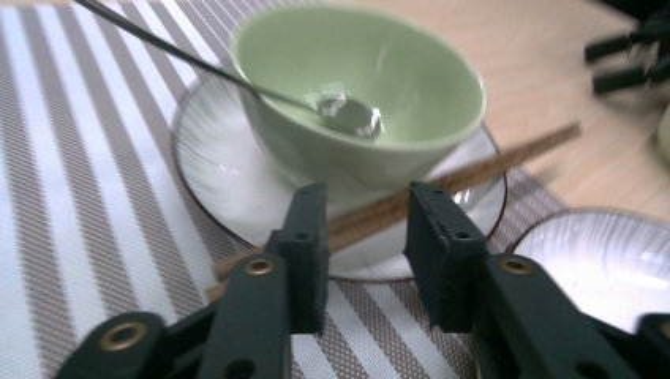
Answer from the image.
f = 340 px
<question>Distance of the green bowl near (356, 93) from the lens?</question>
<answer>Roughly 22.7 centimetres.</answer>
<question>Is the small plate near (212, 174) more distant from the camera than 10 centimetres?</question>
<answer>Yes.</answer>
<question>Where along the depth axis is the surface at (308, 142), counting from the camera?</question>
<answer>Roughly 12.9 centimetres.</answer>
<question>Tell me whether the surface at (470, 231) is closer to the camera than the spoon near (348, 116).</question>
<answer>Yes.</answer>
<question>Quick one: depth of the surface at (618, 22)?</question>
<answer>Roughly 54.0 centimetres.</answer>
<question>I need to know: is the surface at (158, 299) over 20 centimetres from the camera?</question>
<answer>No.</answer>
<question>Need depth of the surface at (342, 258) from the camera.</question>
<answer>Roughly 16.3 centimetres.</answer>
